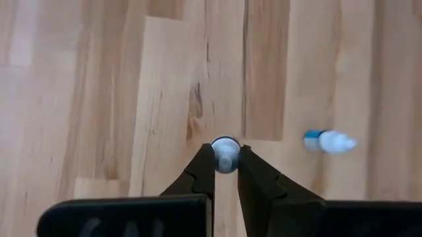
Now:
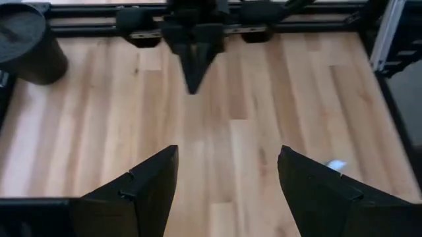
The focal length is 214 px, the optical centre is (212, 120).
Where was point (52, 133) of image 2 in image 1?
out of view
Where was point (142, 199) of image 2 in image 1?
on the gripper
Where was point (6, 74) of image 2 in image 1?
out of view
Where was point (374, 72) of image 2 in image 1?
out of view
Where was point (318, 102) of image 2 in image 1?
[333, 11]
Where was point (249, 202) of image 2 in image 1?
[152, 184]
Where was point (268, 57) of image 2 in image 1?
out of view
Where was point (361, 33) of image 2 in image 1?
out of view
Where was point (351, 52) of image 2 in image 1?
out of view
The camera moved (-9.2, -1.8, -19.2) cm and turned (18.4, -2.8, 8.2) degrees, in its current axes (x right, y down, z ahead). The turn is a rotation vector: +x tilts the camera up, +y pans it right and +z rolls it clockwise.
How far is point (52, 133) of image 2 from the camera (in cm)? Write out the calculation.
In image 1: out of view, so can't triangulate
Depth by eye ~ 37.4 cm
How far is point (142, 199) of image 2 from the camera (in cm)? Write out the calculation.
In image 1: it moves with the camera, so can't triangulate
Depth by eye ~ 6.1 cm
